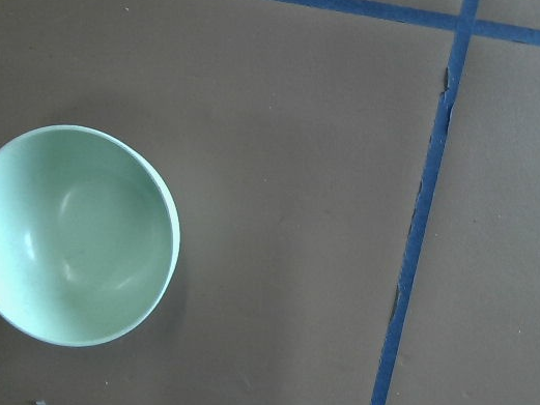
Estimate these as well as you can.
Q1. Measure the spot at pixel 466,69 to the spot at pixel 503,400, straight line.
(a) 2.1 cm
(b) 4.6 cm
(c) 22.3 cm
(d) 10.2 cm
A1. c

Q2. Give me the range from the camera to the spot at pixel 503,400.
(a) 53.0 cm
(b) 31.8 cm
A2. b

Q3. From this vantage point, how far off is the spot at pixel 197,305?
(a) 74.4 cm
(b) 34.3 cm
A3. b

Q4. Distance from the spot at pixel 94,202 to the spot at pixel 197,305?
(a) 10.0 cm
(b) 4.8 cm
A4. a

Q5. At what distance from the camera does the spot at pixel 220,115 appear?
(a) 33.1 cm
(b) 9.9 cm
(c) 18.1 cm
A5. a

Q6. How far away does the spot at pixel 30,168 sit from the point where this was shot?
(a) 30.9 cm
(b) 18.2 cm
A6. a

